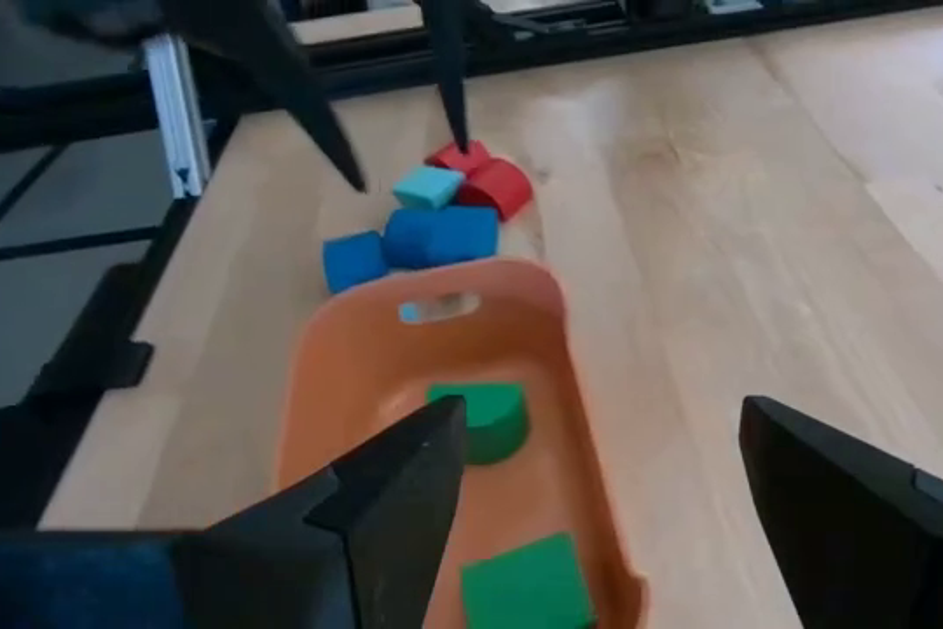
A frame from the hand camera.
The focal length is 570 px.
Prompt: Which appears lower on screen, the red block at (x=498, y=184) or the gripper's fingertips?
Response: The gripper's fingertips

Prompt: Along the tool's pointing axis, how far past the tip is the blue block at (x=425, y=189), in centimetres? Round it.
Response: 24 centimetres

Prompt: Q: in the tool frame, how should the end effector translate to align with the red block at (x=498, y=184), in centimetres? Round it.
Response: Left by 4 centimetres, up by 1 centimetre

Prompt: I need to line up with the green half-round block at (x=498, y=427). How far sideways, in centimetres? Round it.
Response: Left by 3 centimetres

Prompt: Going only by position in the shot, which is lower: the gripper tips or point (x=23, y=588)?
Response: Point (x=23, y=588)

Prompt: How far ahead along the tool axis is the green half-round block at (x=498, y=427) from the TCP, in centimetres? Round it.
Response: 9 centimetres

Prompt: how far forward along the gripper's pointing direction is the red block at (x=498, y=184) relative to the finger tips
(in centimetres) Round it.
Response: 24 centimetres

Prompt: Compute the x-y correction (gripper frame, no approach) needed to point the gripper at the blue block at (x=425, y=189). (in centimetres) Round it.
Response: Left by 9 centimetres, up by 1 centimetre

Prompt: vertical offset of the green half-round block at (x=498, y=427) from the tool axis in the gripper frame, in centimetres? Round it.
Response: Down by 6 centimetres

